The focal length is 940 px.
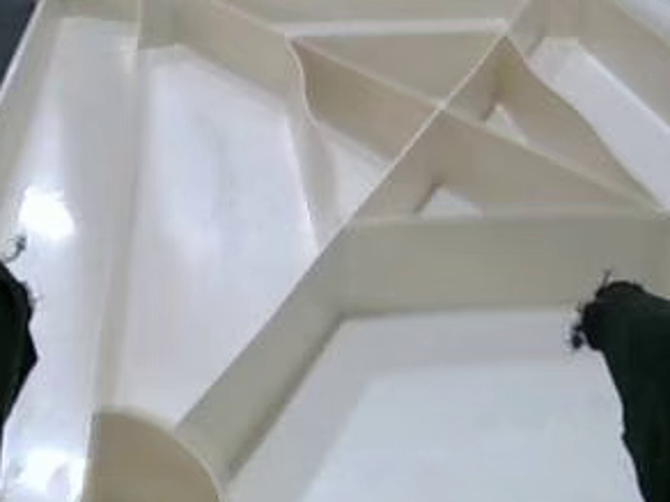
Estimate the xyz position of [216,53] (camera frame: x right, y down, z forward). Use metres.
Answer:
(-0.058, -0.097, 0.454)

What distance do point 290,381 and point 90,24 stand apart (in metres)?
0.297

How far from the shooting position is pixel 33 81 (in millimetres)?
394

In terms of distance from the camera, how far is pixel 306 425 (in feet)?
0.787

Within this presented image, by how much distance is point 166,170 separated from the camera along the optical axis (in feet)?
1.155

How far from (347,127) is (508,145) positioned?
0.076m

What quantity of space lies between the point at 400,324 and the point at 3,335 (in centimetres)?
19.0

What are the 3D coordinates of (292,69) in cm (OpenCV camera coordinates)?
(-1.9, -7.9, 40.6)

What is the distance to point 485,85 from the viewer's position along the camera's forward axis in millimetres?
406

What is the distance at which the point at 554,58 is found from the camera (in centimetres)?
48.4

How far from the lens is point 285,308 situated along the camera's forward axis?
0.806ft

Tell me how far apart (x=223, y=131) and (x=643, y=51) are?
217mm

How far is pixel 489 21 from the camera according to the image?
51.2 centimetres

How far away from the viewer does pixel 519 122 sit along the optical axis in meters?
0.401

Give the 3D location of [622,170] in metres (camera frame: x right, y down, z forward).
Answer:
(0.102, -0.029, 0.344)

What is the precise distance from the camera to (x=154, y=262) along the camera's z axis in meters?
0.295
